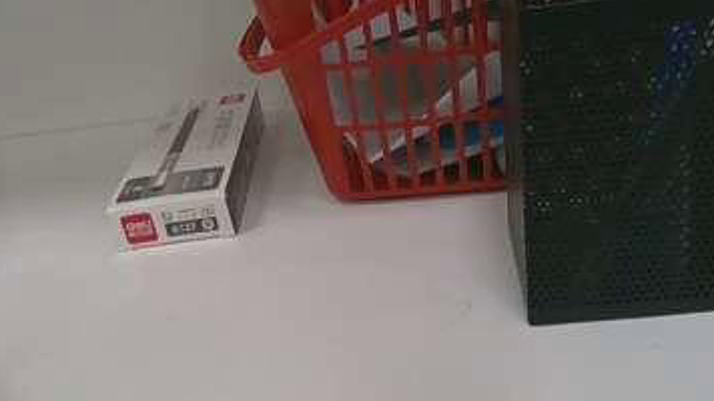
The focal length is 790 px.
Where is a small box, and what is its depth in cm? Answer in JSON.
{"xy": [181, 193], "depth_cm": 36.4}
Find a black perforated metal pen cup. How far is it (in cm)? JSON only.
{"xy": [636, 79], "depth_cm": 22.8}
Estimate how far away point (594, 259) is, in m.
0.262
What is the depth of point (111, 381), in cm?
28.7
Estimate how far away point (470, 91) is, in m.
0.332
